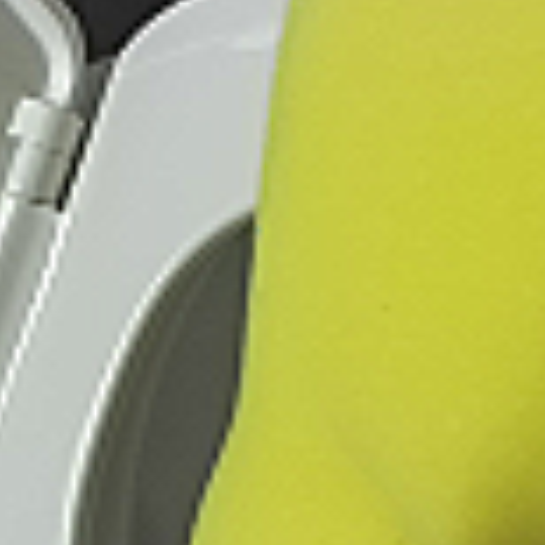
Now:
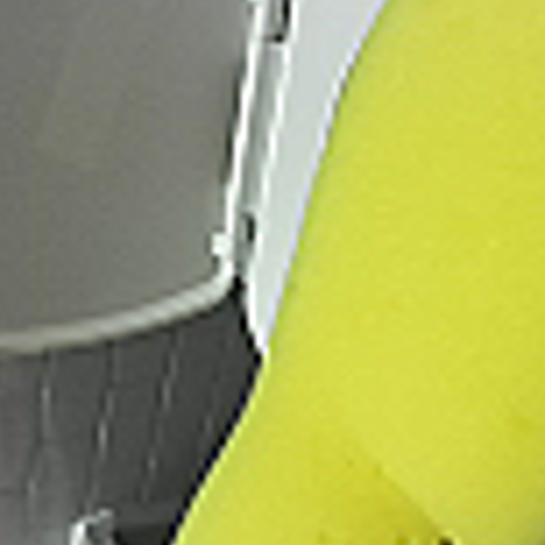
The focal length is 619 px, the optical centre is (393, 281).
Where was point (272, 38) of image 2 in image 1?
[43, 202]
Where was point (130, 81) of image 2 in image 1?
out of view
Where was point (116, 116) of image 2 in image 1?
out of view
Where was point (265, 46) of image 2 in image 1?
[27, 208]
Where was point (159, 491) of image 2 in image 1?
out of view
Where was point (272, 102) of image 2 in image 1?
[24, 302]
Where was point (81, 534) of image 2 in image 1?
out of view
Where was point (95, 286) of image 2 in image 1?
out of view
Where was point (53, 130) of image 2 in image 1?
out of view
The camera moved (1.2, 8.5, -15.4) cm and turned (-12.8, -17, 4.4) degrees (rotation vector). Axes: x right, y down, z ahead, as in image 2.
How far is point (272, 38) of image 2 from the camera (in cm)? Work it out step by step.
Same point in image 1: (43, 202)
Lens distortion: small
With the camera's turn undone = (43, 202) rotated by (12.8, 17, -4.4) degrees = (236, 91)
Disparity in y = 91 - 38 = 53 px
Pixels from centre = 91 - 281 = -190 px
Depth = (focal length * move down - pixels from centre * move ahead) / disparity = (619 * 8.5 - (-190) * (-15.4)) / 53 = (5261.5 - 2926) / 53 = 2335.5 / 53 = 44.1 cm
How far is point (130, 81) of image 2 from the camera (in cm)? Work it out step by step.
Same point in image 1: out of view, so can't triangulate
Depth ≈ 42.9 cm
